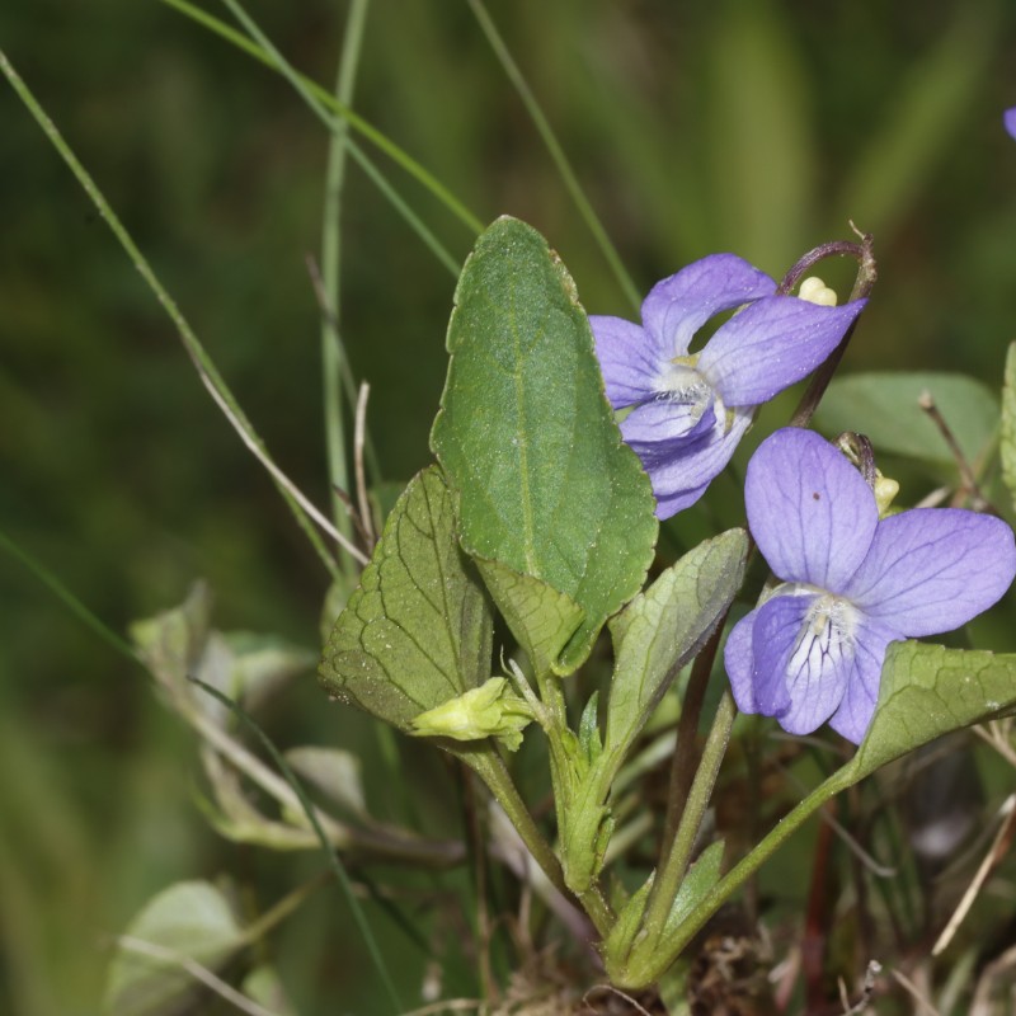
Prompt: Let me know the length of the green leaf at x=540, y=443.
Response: 2.7cm.

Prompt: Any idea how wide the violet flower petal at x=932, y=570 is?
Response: 0.8cm.

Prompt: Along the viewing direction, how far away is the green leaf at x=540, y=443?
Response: 15.0cm.

